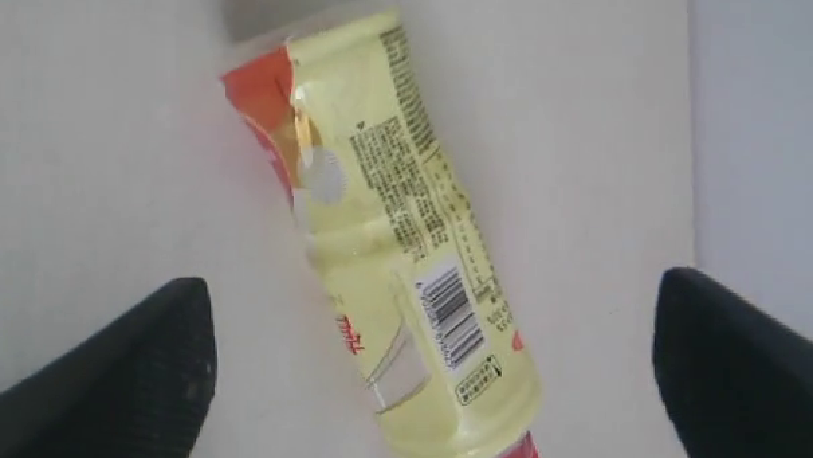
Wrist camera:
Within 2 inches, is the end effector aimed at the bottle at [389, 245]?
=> yes
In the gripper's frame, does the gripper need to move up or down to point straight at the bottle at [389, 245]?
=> down
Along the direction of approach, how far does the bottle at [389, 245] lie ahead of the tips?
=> 88 millimeters
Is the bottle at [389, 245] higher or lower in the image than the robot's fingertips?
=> higher
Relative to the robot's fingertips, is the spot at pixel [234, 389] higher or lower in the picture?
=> lower
